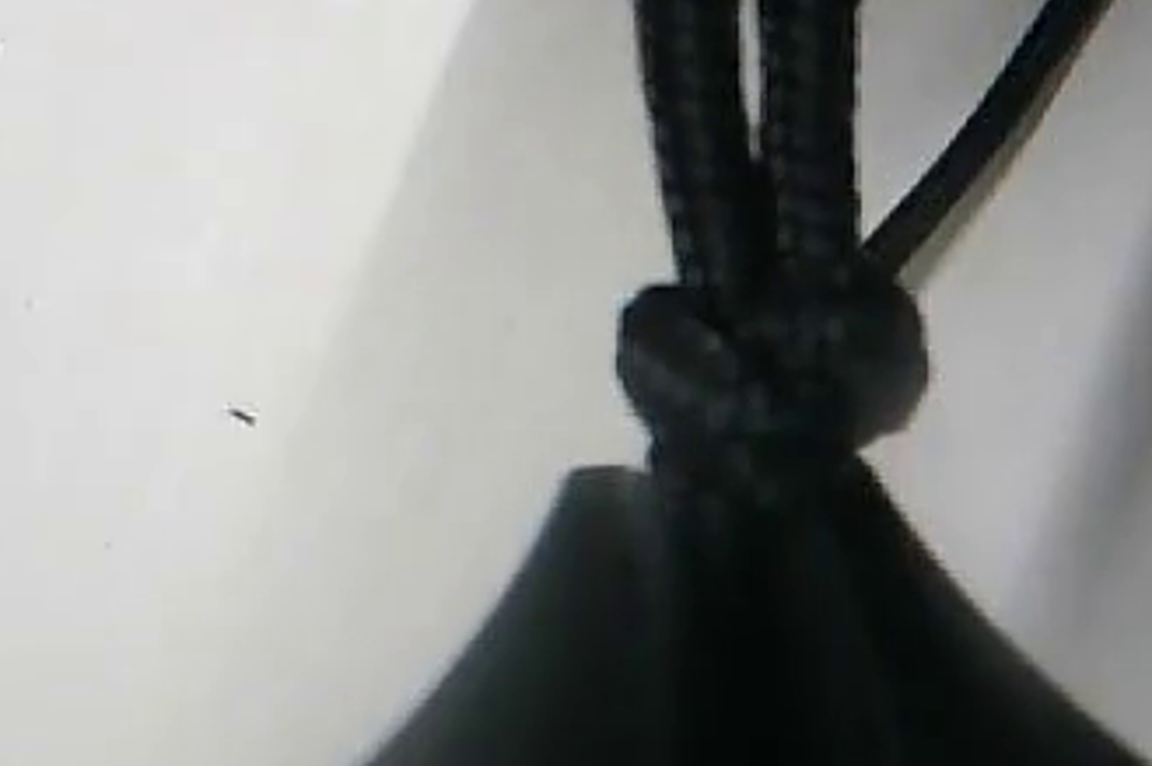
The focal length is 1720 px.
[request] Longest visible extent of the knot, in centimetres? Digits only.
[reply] 2.1
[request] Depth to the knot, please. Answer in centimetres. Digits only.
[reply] 11.4
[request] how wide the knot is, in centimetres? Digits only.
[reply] 1.3
